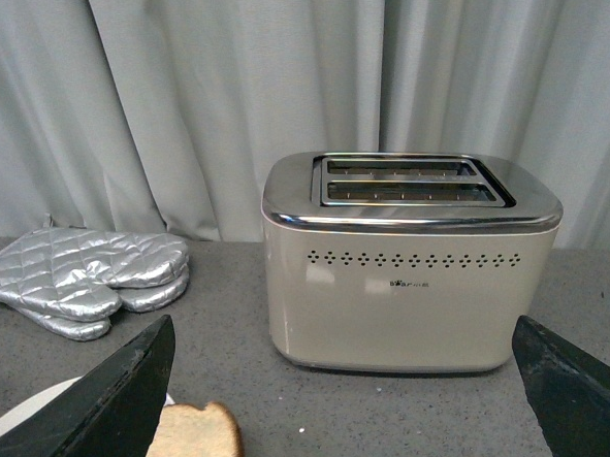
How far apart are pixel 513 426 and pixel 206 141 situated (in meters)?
0.488

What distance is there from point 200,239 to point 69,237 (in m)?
0.178

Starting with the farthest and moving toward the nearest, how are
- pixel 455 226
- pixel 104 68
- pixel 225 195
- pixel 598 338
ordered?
pixel 225 195 → pixel 104 68 → pixel 598 338 → pixel 455 226

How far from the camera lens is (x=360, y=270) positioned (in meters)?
0.333

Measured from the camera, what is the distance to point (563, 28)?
506mm

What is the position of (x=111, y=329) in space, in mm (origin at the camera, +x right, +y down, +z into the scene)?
(-221, 116, 465)

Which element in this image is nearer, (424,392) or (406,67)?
(424,392)

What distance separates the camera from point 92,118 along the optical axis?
519 millimetres

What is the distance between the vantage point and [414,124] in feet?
1.775

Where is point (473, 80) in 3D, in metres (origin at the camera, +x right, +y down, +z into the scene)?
(0.216, -0.190, 0.528)

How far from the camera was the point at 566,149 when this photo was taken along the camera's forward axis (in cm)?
54.9

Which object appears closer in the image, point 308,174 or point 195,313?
point 308,174

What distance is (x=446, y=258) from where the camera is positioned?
0.325 meters

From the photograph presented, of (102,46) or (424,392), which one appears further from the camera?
(102,46)

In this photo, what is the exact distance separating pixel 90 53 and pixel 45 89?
0.095m

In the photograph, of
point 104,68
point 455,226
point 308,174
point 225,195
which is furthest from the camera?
point 225,195

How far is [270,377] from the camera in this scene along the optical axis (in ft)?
1.331

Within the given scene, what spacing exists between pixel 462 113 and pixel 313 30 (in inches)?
8.98

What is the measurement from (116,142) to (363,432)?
456 millimetres

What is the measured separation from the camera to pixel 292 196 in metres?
0.345

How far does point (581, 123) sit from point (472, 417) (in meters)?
0.397

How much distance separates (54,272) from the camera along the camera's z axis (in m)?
0.498

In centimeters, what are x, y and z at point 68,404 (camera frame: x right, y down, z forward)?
(-4.0, 3.0, 6.8)
